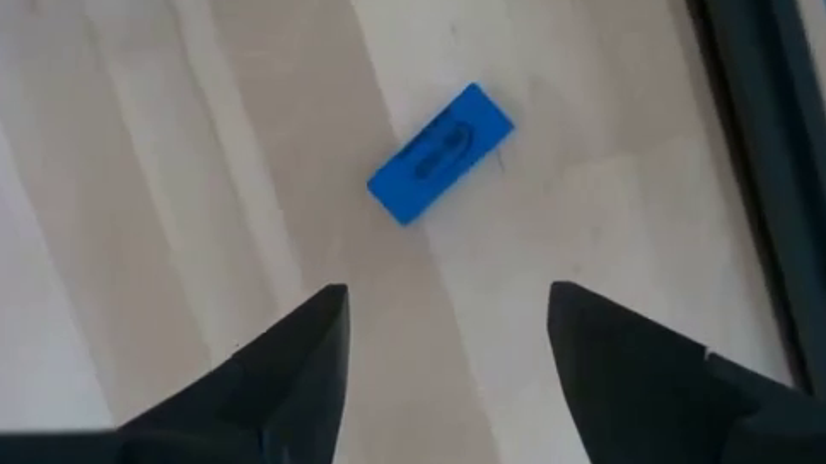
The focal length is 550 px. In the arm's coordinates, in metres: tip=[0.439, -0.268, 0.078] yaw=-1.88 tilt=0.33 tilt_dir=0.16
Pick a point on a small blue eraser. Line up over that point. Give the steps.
Small blue eraser: at (468, 128)
Going straight down, the gripper lands at: (466, 255)
Error right in the image ≈ 0.000 m
Error up in the image ≈ 0.042 m
Image right, in the arm's axes = (cos(yaw), sin(yaw)) = (cos(-1.88), sin(-1.88)) = (-0.304, -0.953)
Image up, in the arm's axes = (-sin(yaw), cos(yaw)) = (0.953, -0.304)
Move = error right · image right + error up · image up = 0.000 · (-0.304, -0.953) + 0.042 · (0.953, -0.304) = (0.040, -0.013) m
Goal = tip + move = (0.439, -0.268) + (0.040, -0.013) = (0.479, -0.281) m
Length of the move = √(0.040² + (-0.013)²) = 0.042 m
Already lined up (within 0.02 m)? 0.042 ≥ 0.02, so no
